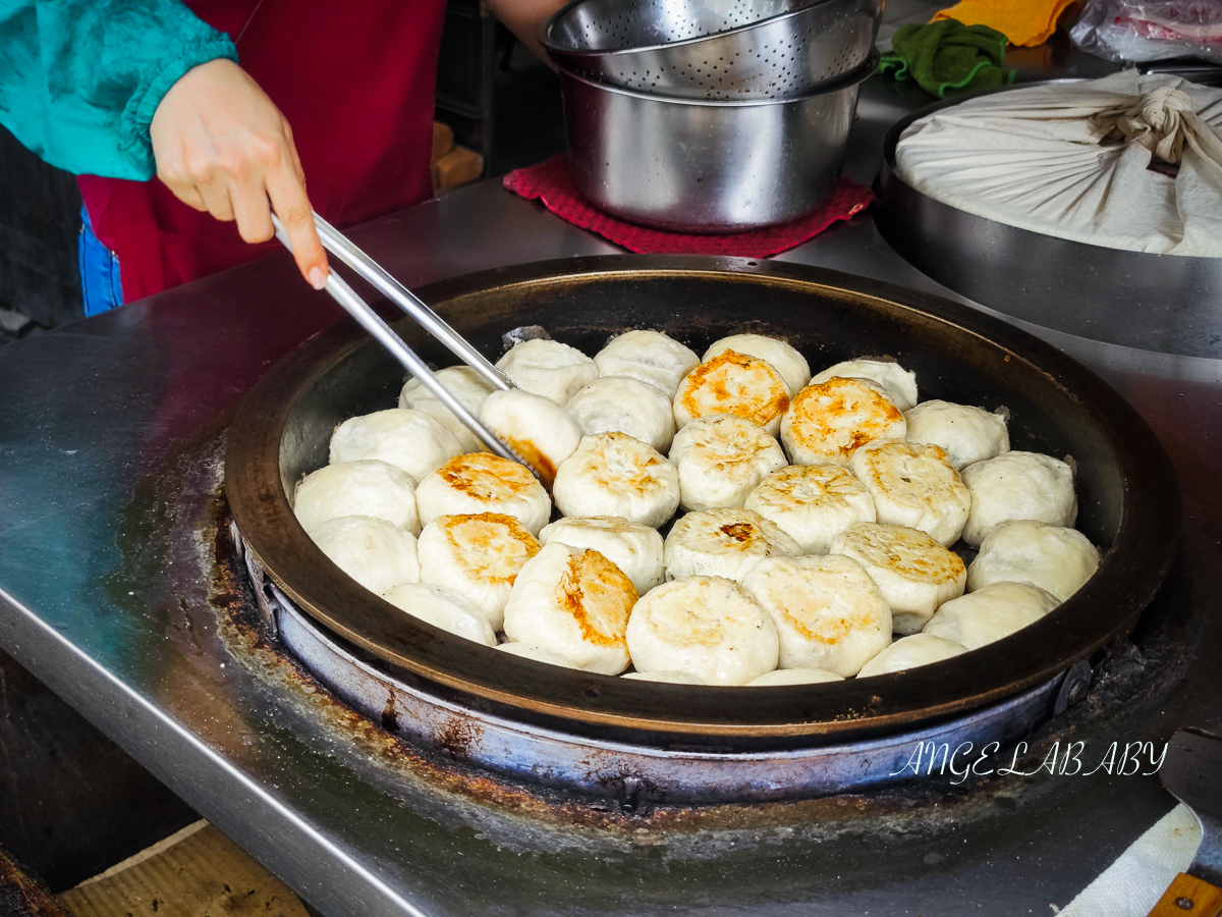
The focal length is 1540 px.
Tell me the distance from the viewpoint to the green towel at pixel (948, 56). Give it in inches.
56.8 inches

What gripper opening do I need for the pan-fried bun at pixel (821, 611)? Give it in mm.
83 millimeters

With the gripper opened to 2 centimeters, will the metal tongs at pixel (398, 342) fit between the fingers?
no

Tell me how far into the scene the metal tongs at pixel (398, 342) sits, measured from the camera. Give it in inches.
36.0 inches

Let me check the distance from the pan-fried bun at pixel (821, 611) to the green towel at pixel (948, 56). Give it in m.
0.780 meters

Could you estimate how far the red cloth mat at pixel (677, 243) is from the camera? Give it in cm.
115.3 centimeters

